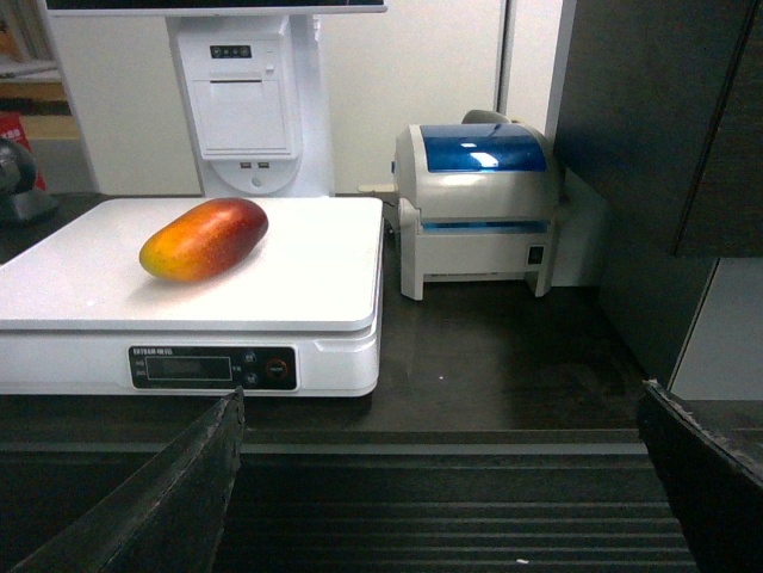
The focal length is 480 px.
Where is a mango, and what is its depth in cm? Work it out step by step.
Pixel: (216, 235)
Endpoints: (154, 275), (260, 207)
Size in the image = √((260 - 154)² + (275 - 207)²) = 126 px
Real size ≈ 11.2 cm
Depth = focal length · real size / size in the image = 480 · 11.2 / 126 = 42.7 cm
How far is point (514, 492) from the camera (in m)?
0.416
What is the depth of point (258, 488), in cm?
40.9
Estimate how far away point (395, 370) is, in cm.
44.9
